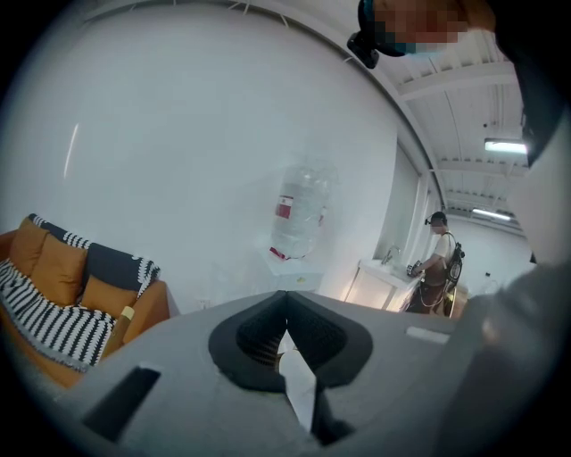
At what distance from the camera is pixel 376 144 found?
1071 mm

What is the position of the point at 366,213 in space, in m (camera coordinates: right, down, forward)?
(0.753, -0.113, 1.154)

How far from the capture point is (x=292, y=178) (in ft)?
2.026

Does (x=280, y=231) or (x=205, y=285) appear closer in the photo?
(x=280, y=231)

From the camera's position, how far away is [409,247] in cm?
214.6

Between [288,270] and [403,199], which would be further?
[403,199]

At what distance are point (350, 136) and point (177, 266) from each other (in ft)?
5.034

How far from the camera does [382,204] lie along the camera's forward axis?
1.255 meters

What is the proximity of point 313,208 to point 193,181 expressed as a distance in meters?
0.628

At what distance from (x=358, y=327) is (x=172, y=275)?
953 mm

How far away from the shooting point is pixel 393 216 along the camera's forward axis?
167.8 cm

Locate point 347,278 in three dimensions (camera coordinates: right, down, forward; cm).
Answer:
(61.4, 52.2, 122.8)

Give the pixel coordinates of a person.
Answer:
(439,263)

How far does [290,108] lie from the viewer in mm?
703

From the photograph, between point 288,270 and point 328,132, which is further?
point 328,132

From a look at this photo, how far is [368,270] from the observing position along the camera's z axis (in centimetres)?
116.8

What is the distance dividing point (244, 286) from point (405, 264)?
3.036 metres

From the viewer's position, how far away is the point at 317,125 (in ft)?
2.607
